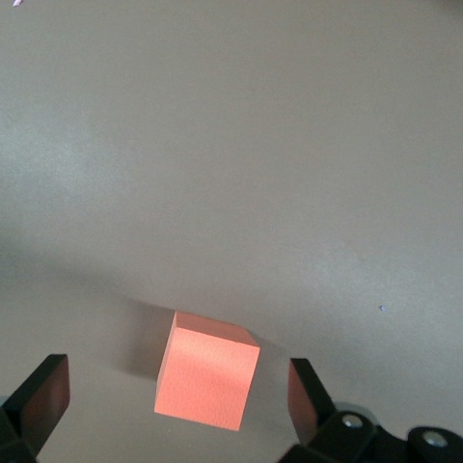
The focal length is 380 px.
Q: the orange block seen at <206, 369>, width
Use cm.
A: 6.3 centimetres
Q: Distance of the orange block seen at <206, 369> from the lens? Use cm.
A: 25.3 centimetres
